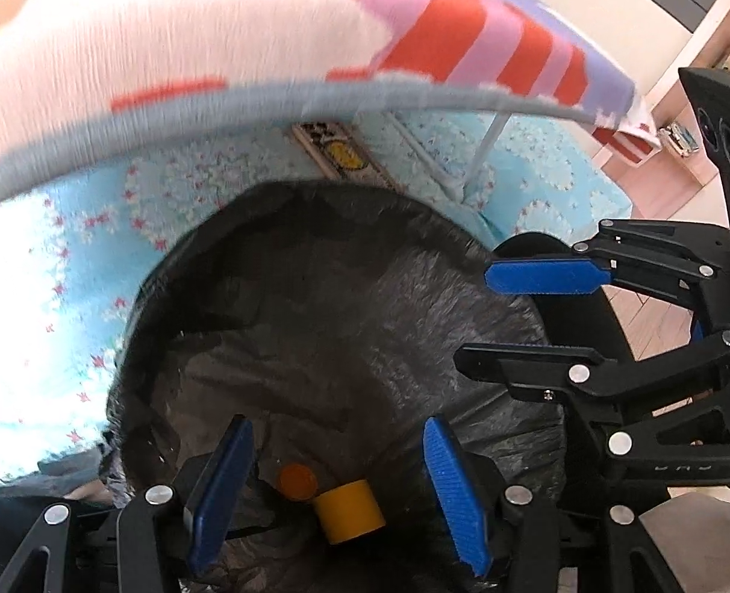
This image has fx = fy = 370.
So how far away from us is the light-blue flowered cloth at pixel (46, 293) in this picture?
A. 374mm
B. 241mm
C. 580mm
B. 241mm
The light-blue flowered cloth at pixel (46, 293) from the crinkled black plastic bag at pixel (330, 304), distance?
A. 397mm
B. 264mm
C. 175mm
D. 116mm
B. 264mm
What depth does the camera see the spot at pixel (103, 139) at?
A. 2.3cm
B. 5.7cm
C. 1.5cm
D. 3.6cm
B. 5.7cm
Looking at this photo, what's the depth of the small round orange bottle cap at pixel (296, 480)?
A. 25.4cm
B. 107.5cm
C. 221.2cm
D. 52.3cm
A. 25.4cm
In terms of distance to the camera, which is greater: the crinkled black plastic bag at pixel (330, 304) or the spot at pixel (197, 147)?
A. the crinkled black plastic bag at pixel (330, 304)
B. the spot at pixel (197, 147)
B. the spot at pixel (197, 147)
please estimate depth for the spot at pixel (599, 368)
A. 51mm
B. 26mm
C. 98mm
C. 98mm
